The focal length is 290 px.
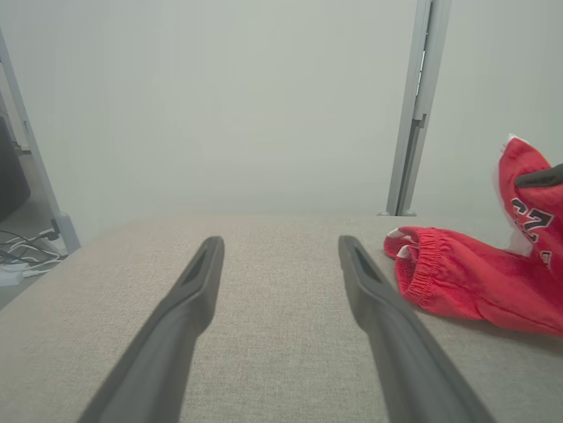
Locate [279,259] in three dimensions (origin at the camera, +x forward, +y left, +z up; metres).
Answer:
(0.356, 0.002, -0.061)

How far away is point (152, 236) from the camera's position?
439mm

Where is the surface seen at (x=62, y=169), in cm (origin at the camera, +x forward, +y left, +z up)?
(76.5, 58.4, 11.2)

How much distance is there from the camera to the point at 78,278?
347mm

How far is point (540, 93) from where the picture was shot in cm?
68.1

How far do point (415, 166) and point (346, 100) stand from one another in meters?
0.254

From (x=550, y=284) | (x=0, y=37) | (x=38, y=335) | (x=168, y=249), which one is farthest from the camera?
(x=0, y=37)

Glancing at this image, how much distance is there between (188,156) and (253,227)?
393mm

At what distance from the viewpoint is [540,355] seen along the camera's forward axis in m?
0.219

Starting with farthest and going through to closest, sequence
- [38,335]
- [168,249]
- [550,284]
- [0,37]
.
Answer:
[0,37] > [168,249] > [38,335] > [550,284]

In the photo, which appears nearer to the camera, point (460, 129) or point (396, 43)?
point (396, 43)

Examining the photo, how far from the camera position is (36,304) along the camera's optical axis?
0.309 meters

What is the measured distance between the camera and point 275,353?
0.764 ft

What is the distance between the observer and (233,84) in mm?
688

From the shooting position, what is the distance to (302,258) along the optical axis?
14.04 inches

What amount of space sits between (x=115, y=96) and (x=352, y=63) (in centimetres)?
56.7

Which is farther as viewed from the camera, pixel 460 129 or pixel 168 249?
pixel 460 129

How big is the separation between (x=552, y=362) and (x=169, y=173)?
0.789 m

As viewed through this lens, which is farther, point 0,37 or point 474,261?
point 0,37

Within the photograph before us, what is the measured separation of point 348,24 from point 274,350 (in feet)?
2.247

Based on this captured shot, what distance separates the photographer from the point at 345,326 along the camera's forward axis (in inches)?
10.00

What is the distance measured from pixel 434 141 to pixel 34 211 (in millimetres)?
1832

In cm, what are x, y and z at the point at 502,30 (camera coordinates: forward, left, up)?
(63.6, -50.3, 41.4)
